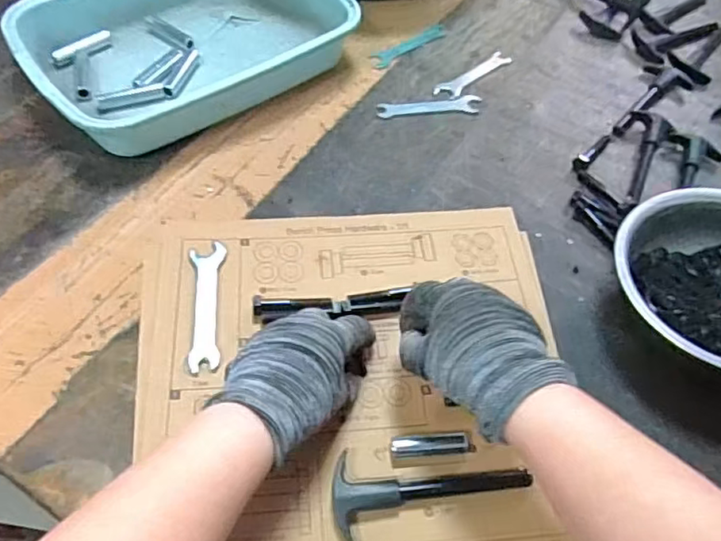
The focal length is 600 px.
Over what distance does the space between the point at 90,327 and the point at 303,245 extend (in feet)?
0.588

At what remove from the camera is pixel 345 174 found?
0.574 metres

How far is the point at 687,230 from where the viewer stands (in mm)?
529

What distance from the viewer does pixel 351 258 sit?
49.7cm

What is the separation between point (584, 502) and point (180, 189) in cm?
42.7

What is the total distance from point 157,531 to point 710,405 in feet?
1.373

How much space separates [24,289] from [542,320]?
0.420 metres

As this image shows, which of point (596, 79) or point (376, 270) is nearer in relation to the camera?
point (376, 270)

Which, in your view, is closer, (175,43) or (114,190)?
(114,190)

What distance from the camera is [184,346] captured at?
44.0 centimetres

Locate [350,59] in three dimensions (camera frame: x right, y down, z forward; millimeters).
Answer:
(-11, -241, 680)

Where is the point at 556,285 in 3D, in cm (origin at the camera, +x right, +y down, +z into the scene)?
(16.9, 1.3, 51.6)

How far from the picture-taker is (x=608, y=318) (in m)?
0.496

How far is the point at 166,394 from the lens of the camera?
41.8 cm

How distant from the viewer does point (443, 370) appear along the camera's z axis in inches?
13.60

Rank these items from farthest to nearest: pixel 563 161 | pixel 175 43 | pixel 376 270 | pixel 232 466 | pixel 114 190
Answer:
pixel 175 43
pixel 563 161
pixel 114 190
pixel 376 270
pixel 232 466

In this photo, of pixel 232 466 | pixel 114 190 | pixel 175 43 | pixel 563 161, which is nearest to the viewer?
pixel 232 466

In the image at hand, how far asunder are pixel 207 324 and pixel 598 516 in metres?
0.296

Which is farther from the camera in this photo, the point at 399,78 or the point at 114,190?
the point at 399,78

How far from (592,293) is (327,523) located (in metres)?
0.291

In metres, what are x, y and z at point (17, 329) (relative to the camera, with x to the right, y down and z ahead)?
(-0.266, 0.046, 0.462)

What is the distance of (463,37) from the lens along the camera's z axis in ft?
2.355

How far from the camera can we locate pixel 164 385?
0.421 m
